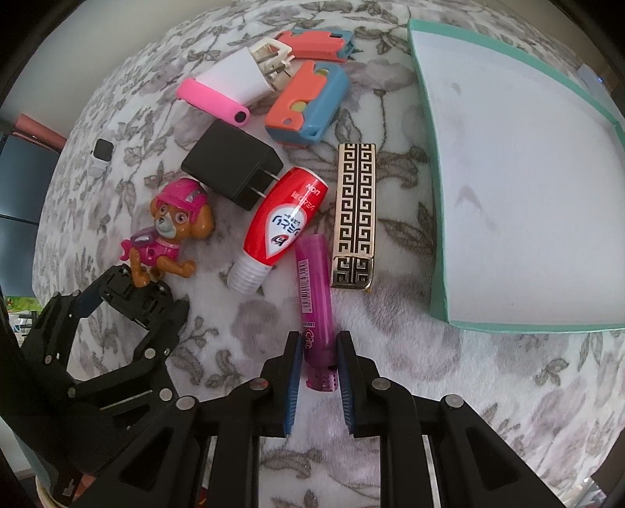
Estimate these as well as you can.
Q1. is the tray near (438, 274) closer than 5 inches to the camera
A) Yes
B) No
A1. A)

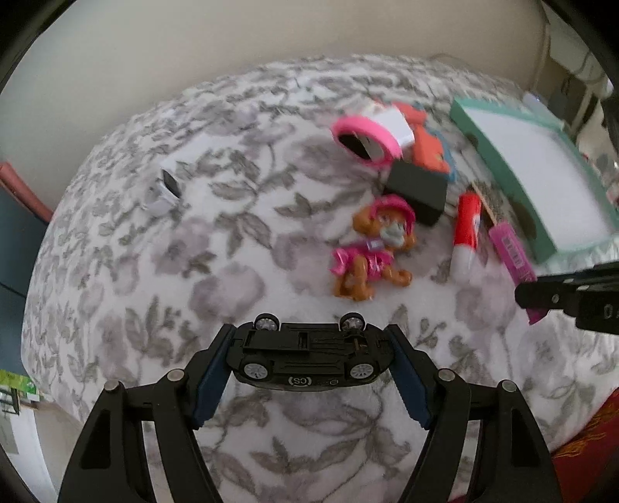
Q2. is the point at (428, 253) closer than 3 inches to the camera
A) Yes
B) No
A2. B)

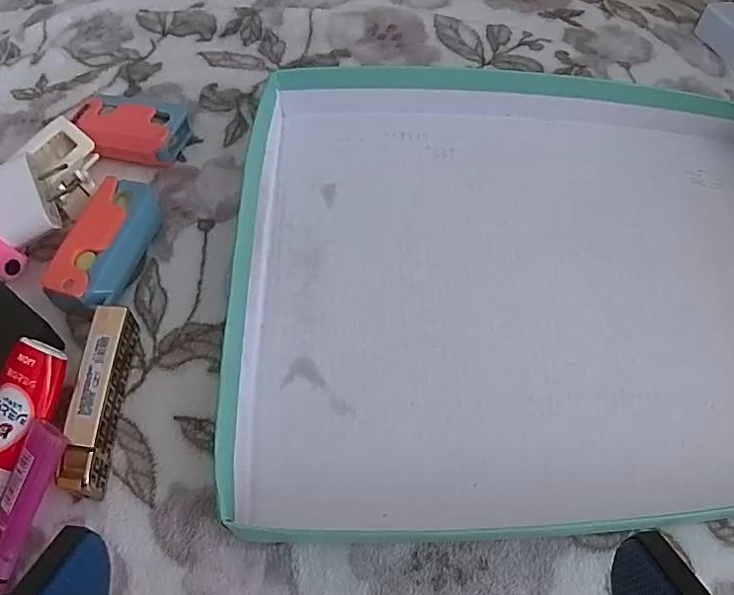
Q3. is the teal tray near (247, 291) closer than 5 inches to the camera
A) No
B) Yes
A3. A)

